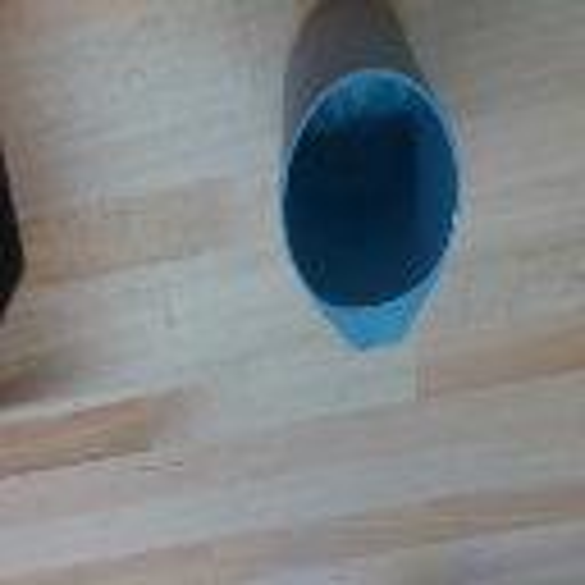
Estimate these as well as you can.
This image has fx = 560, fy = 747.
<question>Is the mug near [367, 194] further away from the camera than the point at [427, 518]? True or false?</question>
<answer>false</answer>
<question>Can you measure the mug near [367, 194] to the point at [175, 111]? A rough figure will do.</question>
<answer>About 12 centimeters apart.</answer>
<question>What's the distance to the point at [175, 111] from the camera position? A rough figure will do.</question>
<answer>Approximately 33 centimeters.</answer>
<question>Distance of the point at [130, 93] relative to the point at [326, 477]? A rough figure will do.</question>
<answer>I'd say 25 centimeters.</answer>
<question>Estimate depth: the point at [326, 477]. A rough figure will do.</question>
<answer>The depth is 43 centimeters.</answer>
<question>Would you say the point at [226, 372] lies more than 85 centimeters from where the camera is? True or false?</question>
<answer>false</answer>
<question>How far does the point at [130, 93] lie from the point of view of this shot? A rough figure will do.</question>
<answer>Looks like 32 centimeters.</answer>
